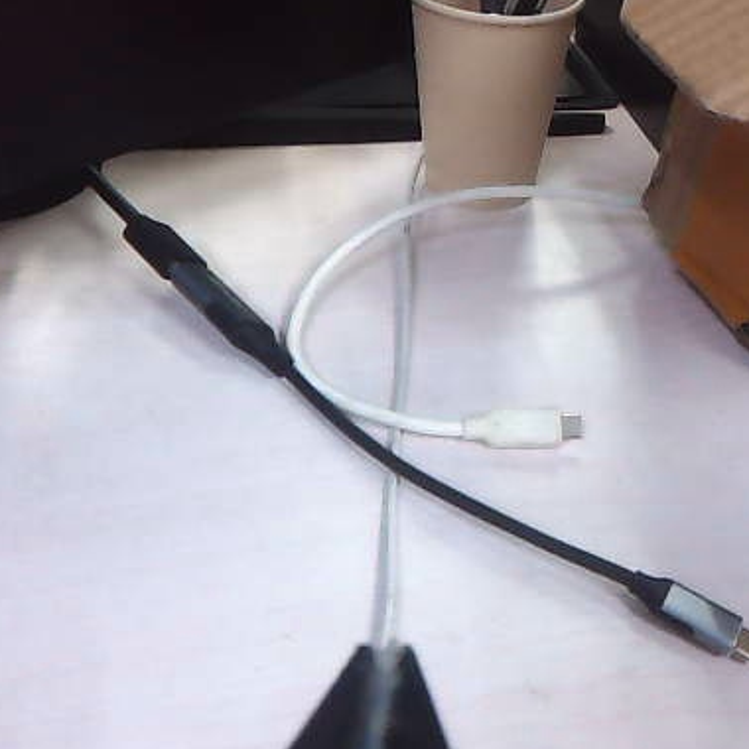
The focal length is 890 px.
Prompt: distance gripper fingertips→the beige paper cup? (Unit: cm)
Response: 29.9 centimetres from the fingertips.

